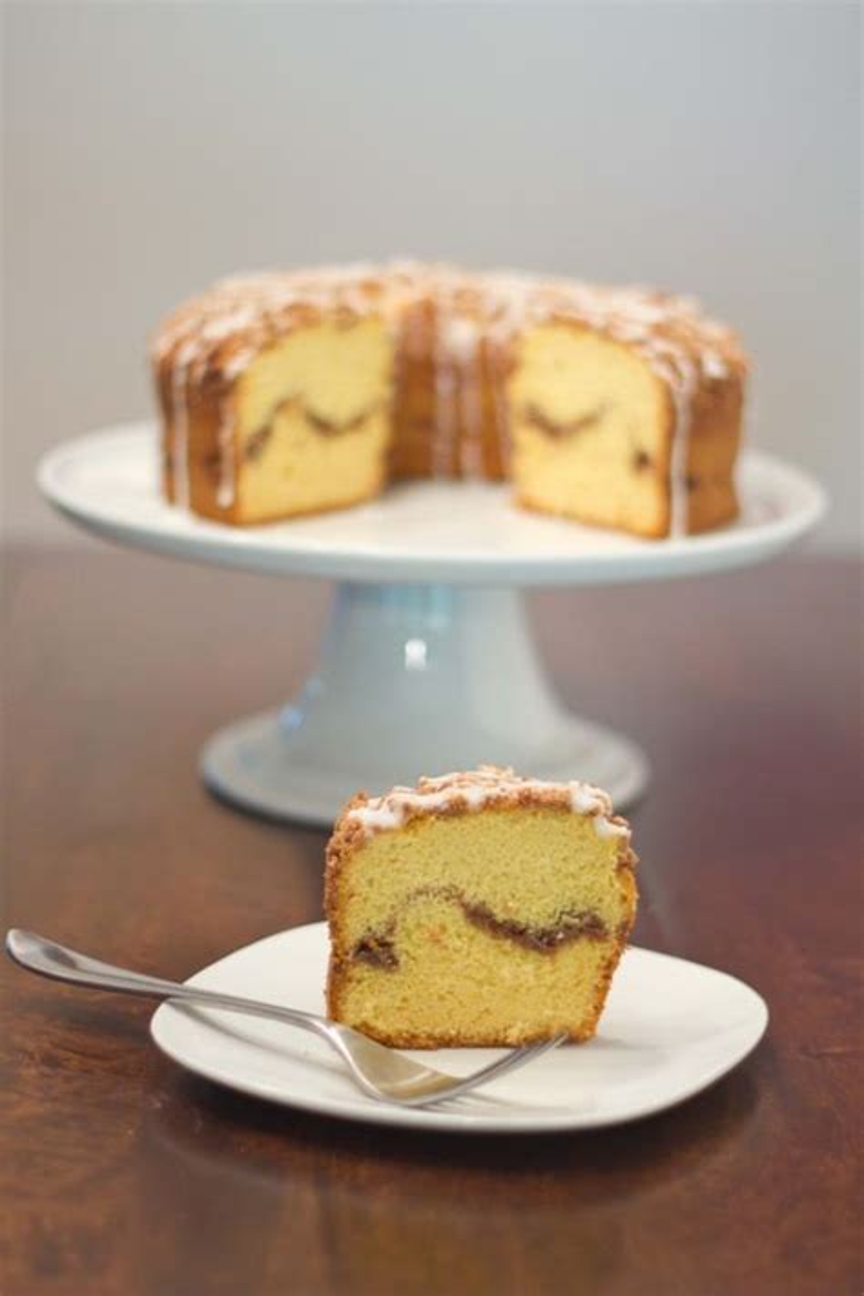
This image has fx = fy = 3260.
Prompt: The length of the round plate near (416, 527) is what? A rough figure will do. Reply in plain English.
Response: Around 1 ft long.

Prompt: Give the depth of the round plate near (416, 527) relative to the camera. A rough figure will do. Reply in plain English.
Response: Close to 4 ft.

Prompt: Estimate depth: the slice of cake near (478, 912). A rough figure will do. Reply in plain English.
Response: 3 ft.

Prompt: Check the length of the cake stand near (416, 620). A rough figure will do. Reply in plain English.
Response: My estimate is 1 ft.

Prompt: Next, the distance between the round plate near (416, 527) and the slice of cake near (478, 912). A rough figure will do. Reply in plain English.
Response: Around 1 ft.

